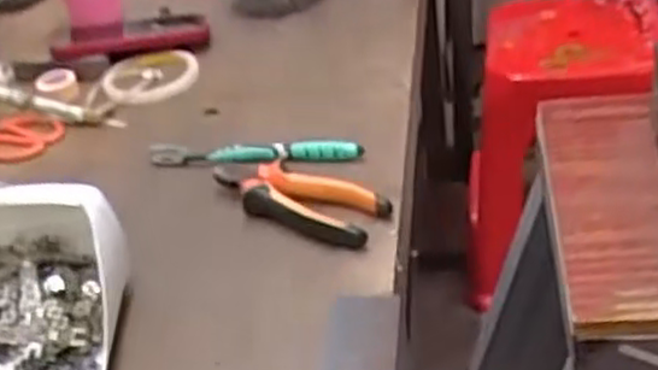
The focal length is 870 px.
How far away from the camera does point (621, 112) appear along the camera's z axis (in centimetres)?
78.6

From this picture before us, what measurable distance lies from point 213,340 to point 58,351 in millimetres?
98

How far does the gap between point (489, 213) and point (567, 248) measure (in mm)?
899

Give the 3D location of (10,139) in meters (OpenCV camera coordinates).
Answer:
(-0.300, -0.043, 0.821)

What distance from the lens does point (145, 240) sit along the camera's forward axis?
681mm

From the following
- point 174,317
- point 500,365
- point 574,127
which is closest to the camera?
point 174,317

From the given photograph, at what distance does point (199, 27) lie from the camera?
36.63 inches

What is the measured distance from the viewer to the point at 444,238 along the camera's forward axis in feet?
5.360

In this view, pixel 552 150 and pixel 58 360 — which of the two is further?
pixel 552 150

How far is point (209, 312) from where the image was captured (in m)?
0.595

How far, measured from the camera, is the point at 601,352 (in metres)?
0.599

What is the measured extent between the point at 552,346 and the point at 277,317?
52.5 cm

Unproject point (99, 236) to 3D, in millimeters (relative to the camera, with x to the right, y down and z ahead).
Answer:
(-153, 35, 578)

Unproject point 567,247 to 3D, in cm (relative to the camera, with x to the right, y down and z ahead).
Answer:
(17.9, 4.7, 64.6)

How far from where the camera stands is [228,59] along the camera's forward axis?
2.943ft

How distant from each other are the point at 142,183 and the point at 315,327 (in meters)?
0.255

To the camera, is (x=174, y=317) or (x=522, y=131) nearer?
(x=174, y=317)

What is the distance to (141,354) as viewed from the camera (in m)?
0.565

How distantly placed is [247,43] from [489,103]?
1.855 feet

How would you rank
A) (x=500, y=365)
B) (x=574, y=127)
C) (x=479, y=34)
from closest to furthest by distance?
(x=574, y=127) < (x=500, y=365) < (x=479, y=34)

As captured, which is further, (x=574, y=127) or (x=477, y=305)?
(x=477, y=305)

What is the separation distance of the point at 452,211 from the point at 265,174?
1.006 meters

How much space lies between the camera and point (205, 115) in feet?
2.727
